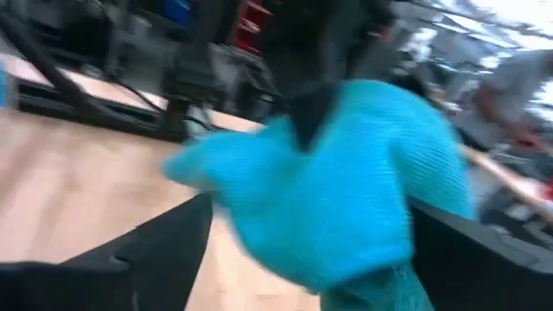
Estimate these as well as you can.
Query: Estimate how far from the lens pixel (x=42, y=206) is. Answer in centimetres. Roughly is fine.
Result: It's about 32 cm away.
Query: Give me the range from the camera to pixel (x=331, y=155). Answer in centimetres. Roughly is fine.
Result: Somewhere near 10 cm.
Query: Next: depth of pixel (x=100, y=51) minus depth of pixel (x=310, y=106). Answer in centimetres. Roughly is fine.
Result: Pixel (x=100, y=51) is 194 cm farther back.
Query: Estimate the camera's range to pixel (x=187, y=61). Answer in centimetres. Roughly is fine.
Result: Pixel (x=187, y=61) sits about 45 cm away.
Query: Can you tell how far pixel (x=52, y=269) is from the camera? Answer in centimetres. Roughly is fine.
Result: About 4 cm from the camera.
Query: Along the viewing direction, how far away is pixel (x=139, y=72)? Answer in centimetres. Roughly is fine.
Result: The depth is 220 cm.
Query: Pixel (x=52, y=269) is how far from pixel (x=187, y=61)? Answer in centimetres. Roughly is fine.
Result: ~46 cm
